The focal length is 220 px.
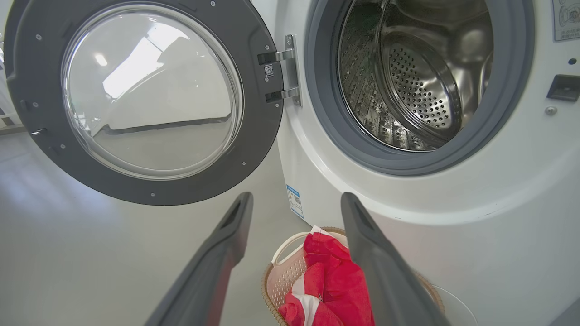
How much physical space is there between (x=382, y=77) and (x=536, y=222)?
461mm

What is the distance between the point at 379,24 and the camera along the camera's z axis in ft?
1.692

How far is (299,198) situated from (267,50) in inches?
14.87

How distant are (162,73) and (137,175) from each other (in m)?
0.191

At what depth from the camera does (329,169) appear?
477 millimetres

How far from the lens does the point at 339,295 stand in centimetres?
38.9

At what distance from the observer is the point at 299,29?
1.284ft

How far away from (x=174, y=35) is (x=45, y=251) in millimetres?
883

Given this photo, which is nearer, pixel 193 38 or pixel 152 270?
pixel 193 38

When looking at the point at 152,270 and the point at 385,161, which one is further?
the point at 152,270

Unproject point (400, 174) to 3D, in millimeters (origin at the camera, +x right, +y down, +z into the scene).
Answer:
(175, 23, 345)

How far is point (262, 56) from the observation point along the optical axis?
16.16 inches

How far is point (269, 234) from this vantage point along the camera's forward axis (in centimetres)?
65.9

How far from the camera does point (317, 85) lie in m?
0.421

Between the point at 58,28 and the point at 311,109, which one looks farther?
the point at 311,109

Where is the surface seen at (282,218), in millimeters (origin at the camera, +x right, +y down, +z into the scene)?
(-18, 185, 713)

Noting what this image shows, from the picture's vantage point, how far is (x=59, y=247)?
70.4 cm
